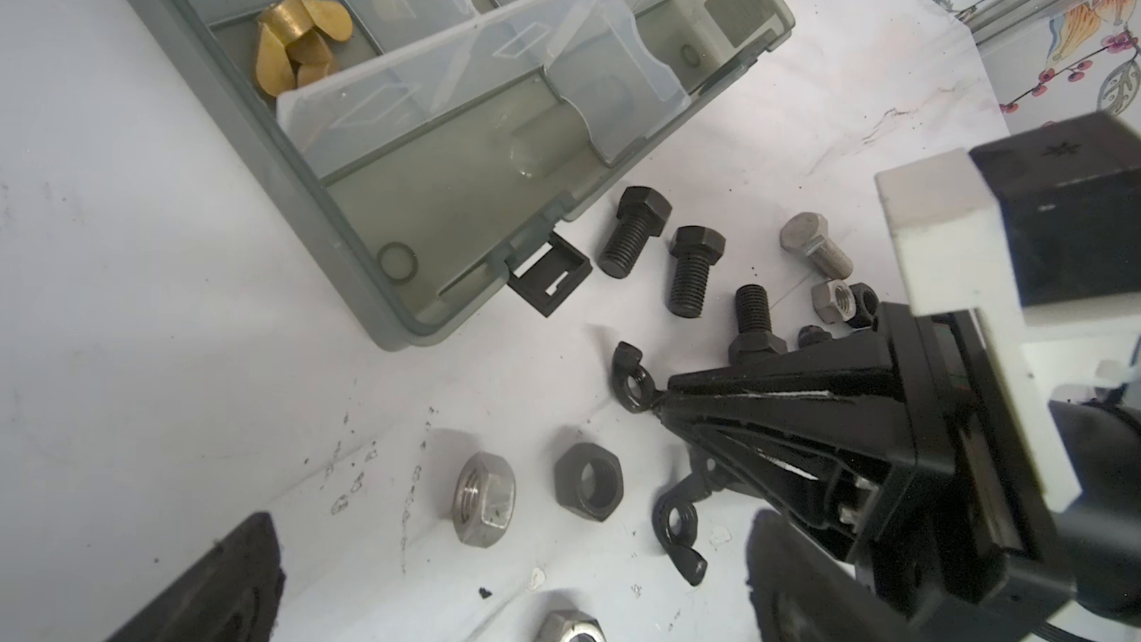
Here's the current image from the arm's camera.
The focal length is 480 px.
From the camera's view, the space between the black nut at (596, 506) and the silver bolt at (804, 239) lies on which side of the black nut at (596, 506), left or right? Answer: right
If the wrist camera were aimed at the black nut at (596, 506), which way should it pan to aim at the silver bolt at (804, 239), left or right? Answer: right
If detections are sorted by top-left-origin y in ascending order, which comes first, the black nut at (596, 506) or the silver bolt at (804, 239)? Answer: the silver bolt
Which of the black nut at (596, 506) or the silver bolt at (804, 239) could the wrist camera touch with a longer straight move? Answer: the silver bolt
Stretching a string straight from the camera to each, which of the silver bolt at (804, 239) or the black nut at (596, 506) needs less string? Answer: the black nut
